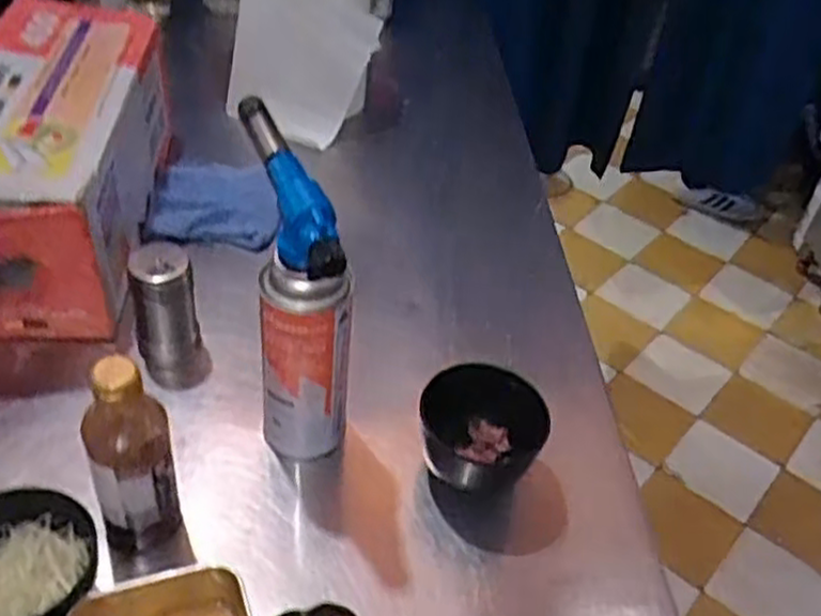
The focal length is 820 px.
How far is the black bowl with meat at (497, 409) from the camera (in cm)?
64.9
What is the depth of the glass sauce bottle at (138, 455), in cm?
52.7
